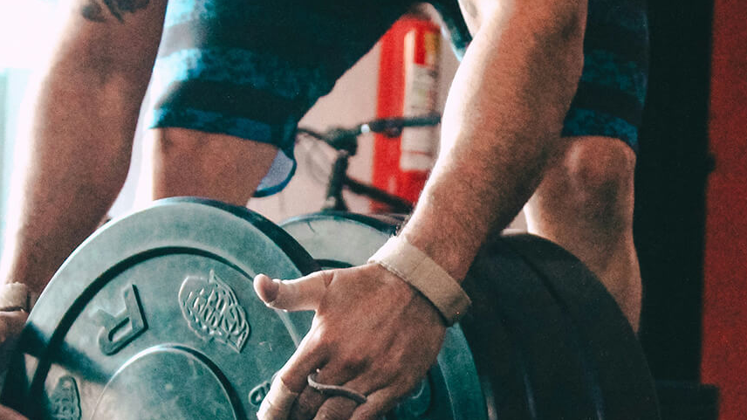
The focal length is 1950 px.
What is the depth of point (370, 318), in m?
1.496
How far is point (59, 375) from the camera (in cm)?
169.8
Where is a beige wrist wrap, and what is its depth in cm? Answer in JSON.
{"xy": [424, 277], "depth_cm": 152.2}
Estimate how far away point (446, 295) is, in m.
1.530
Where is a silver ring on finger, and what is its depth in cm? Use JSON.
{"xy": [336, 391], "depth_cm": 149.1}
